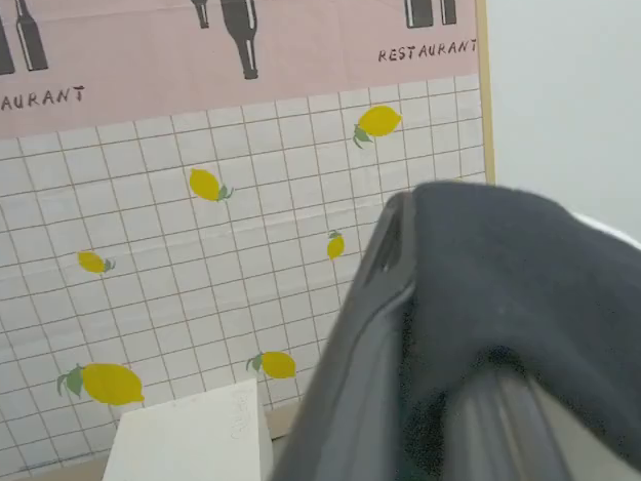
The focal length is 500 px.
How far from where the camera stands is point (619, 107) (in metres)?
1.060

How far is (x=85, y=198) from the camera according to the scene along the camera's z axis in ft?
2.526

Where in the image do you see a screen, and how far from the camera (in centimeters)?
[54,128], 72.7 centimeters

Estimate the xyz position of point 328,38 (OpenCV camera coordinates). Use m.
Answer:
(0.010, -0.307, 0.734)

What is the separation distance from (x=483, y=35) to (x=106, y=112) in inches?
23.11

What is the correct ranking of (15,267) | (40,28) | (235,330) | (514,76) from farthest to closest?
1. (514,76)
2. (235,330)
3. (15,267)
4. (40,28)

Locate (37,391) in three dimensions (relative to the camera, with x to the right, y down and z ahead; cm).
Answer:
(-43.3, 22.9, 87.3)

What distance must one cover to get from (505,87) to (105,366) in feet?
2.962

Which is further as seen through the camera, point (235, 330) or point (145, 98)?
point (235, 330)

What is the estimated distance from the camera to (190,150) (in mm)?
767

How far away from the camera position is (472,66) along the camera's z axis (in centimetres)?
78.4

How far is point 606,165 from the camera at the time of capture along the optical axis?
1112 millimetres

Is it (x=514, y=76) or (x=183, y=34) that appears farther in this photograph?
(x=514, y=76)

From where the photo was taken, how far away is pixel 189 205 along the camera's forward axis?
0.799 meters

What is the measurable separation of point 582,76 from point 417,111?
0.501 m

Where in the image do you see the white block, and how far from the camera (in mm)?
(178,466), 793 mm

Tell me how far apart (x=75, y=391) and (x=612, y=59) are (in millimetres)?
1232

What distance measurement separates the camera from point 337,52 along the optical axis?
0.745 metres

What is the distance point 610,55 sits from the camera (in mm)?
1008
